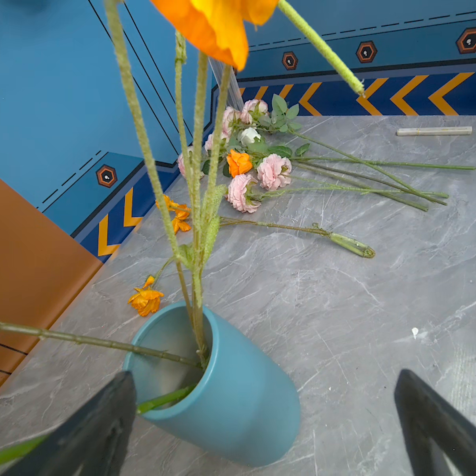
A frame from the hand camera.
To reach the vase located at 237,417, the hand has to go left.
